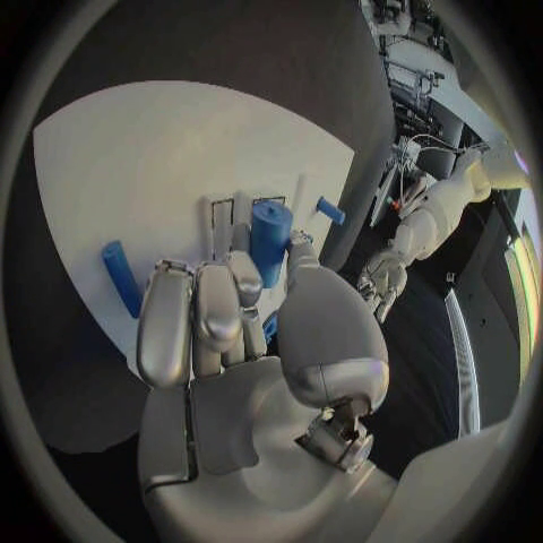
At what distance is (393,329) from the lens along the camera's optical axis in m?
0.985

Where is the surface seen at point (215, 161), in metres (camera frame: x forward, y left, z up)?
(0.099, 0.040, 0.065)

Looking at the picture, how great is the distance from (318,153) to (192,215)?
0.167 metres

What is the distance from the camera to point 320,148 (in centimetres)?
17.1

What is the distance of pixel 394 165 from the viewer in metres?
1.115

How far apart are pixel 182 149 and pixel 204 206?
0.039 m

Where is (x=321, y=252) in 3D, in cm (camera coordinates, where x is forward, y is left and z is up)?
(36.7, -13.3, 3.6)

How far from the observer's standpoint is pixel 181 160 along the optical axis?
0.082 meters

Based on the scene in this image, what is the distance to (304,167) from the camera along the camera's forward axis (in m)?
0.169

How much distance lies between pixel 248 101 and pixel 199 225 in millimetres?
89

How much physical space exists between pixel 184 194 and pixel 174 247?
0.035 meters

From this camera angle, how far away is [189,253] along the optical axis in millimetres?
121

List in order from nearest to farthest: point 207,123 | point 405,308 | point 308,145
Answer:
point 207,123 < point 308,145 < point 405,308

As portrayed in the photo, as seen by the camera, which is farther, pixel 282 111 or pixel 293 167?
pixel 293 167

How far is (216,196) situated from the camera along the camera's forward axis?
11.4cm

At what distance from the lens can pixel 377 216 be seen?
1356 millimetres

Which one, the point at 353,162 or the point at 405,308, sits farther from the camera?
the point at 405,308
